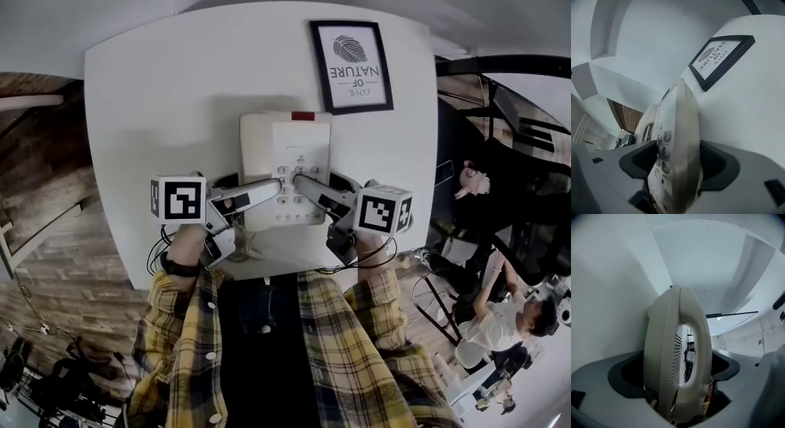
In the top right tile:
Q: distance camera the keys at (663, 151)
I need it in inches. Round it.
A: Around 3 in.
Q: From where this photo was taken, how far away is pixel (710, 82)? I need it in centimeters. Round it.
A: Around 13 cm.
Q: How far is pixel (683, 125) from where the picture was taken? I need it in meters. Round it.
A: Around 0.08 m.
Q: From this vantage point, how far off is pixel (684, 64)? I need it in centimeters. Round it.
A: Around 33 cm.
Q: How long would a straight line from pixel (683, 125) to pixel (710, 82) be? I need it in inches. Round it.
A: Around 4 in.
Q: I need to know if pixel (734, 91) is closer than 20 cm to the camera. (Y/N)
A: Y.
